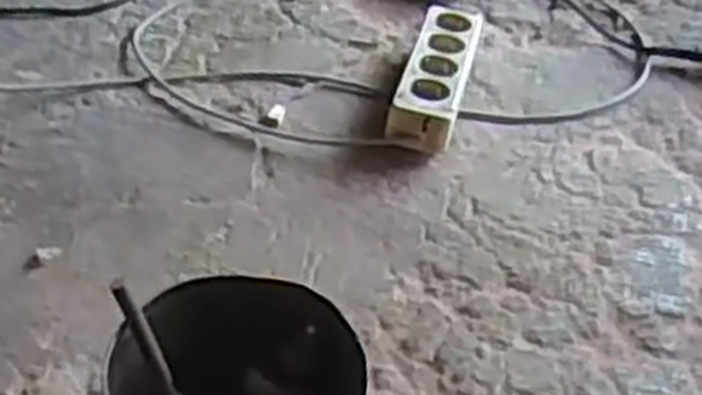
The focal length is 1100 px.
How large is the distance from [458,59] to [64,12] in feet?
1.322

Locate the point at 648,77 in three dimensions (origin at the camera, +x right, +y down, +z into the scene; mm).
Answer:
(293, -118, 1105)

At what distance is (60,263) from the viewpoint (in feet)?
2.810

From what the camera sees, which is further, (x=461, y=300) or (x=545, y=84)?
(x=545, y=84)

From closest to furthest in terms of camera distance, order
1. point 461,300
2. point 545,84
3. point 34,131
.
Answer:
point 461,300 < point 34,131 < point 545,84

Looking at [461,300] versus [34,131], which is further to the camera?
[34,131]

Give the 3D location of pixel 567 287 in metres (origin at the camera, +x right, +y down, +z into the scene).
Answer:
(0.171, 0.072, 0.882)

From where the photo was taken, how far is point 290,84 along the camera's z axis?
1.047 m

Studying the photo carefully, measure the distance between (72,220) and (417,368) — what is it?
1.009 feet

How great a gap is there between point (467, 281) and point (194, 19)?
430mm

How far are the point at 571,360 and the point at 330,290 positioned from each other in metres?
0.191

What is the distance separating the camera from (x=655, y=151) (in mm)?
1029

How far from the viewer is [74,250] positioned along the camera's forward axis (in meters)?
0.868

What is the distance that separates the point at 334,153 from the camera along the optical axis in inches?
38.32

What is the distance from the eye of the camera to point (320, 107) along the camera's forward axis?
3.336 ft

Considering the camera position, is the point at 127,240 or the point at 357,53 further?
the point at 357,53

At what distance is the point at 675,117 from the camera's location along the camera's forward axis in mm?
1065

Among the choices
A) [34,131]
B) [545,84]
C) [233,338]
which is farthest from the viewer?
[545,84]

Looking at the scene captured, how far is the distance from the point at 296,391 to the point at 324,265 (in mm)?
233

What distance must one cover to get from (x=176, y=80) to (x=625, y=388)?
49.9 cm

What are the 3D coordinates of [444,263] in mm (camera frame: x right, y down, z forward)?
(75, 53, 888)

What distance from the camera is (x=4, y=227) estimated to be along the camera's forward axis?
88.8 centimetres

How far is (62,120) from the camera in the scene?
3.221 ft
